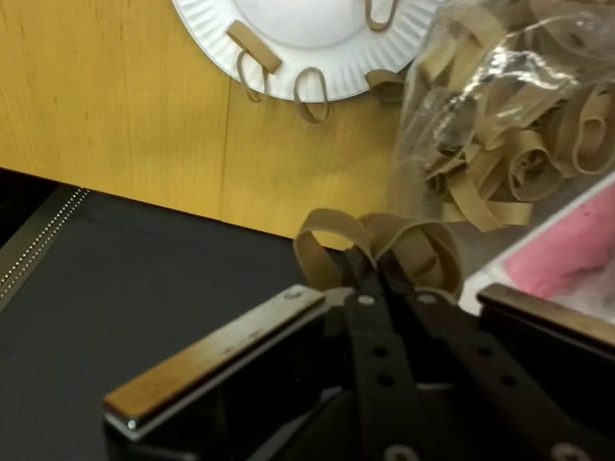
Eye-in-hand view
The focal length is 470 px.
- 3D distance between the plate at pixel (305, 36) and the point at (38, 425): 43.2 cm
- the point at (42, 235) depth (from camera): 56.7 cm
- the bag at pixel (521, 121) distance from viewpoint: 24.3 cm
